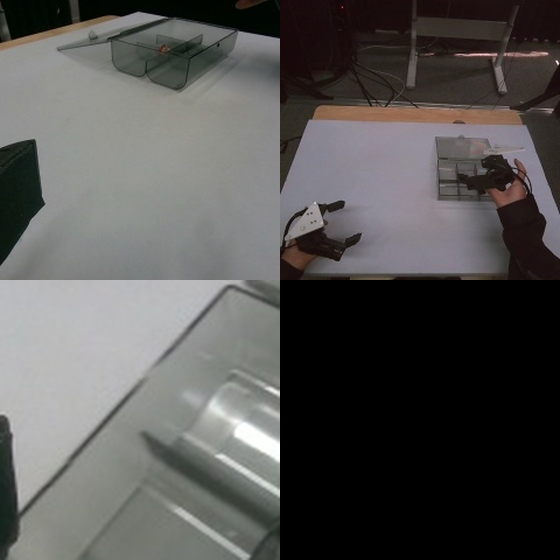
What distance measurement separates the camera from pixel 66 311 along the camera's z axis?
279 millimetres

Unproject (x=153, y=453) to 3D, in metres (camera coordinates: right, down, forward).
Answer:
(0.006, 0.013, 0.219)

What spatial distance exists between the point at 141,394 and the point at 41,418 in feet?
0.156

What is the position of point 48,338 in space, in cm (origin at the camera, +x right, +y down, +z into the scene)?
(-4.3, -3.9, 27.2)

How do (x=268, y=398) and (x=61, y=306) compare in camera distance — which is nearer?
(x=268, y=398)

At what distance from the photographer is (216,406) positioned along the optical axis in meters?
0.222

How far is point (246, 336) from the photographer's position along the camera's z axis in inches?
8.64

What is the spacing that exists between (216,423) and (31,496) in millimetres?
80

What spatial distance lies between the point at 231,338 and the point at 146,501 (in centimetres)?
7.7

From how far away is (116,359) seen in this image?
0.254 m

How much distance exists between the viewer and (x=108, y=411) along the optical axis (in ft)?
0.787

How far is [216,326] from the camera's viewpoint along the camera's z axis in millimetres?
238

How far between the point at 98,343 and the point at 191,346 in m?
0.047

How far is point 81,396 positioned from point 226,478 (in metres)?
0.079

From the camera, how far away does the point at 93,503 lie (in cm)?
21.9

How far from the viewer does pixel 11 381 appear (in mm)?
265

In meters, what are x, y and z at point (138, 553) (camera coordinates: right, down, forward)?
(0.000, 0.049, 0.202)

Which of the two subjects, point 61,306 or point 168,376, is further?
point 61,306

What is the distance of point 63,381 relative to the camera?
256 millimetres

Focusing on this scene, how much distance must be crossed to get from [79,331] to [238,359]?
0.273 ft
